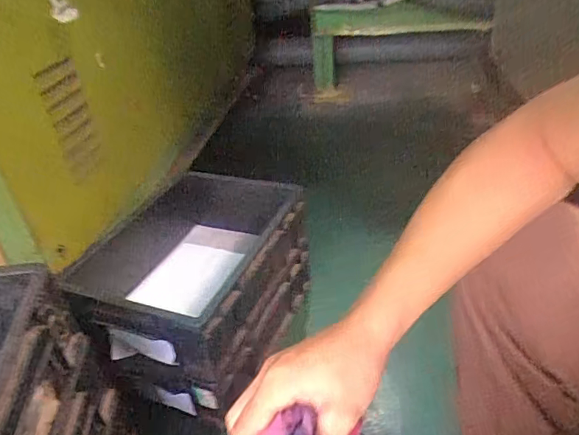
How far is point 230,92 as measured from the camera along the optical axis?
608 mm

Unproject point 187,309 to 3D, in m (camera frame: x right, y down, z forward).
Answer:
(-0.175, 0.157, 0.807)

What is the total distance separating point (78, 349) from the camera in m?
0.511

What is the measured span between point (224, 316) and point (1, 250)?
27.3 cm

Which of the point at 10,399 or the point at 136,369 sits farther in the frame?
the point at 136,369

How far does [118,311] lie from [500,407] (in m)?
0.442

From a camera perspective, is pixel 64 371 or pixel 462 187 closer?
pixel 462 187

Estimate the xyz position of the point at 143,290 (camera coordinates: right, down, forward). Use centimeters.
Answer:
(-25.2, 12.6, 81.1)

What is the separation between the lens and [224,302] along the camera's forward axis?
612 mm

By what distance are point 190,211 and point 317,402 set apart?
2.102 feet

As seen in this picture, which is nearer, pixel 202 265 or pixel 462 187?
pixel 462 187

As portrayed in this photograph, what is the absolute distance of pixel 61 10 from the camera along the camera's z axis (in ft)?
2.120

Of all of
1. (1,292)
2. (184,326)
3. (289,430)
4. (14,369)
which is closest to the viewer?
(289,430)

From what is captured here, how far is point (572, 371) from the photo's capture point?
14.88 inches

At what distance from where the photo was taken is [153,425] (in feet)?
2.156

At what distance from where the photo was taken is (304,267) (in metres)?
0.869

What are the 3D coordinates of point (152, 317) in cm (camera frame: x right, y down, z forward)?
(-16.4, 11.9, 56.1)

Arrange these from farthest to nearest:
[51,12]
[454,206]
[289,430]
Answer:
1. [51,12]
2. [454,206]
3. [289,430]

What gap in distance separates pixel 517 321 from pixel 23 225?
1.831 ft

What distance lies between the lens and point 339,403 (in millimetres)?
296

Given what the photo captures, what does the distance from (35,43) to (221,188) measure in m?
0.356

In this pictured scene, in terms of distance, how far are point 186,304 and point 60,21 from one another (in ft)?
1.540

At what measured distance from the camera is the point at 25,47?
0.627 m
